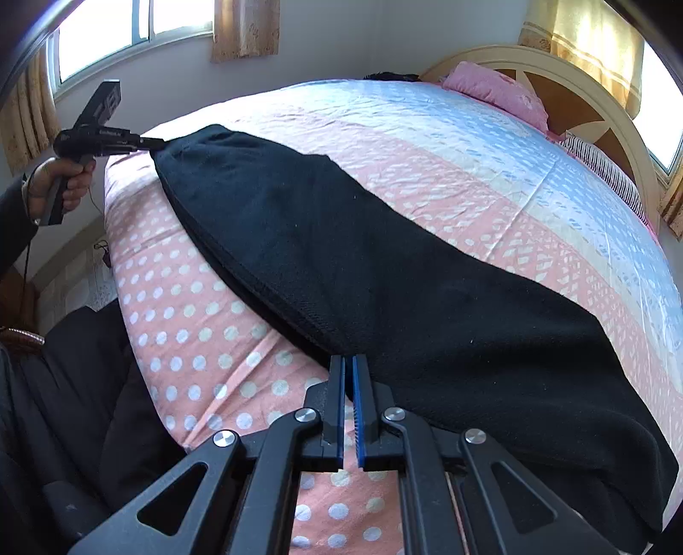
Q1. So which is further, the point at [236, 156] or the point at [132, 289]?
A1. The point at [236, 156].

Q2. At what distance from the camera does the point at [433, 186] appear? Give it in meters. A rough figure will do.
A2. 0.29 m.

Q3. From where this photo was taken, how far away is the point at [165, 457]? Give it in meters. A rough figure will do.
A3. 0.10 m.

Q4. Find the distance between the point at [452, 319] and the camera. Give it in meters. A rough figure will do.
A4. 0.16 m.

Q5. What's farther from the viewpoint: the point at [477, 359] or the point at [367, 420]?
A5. The point at [477, 359].

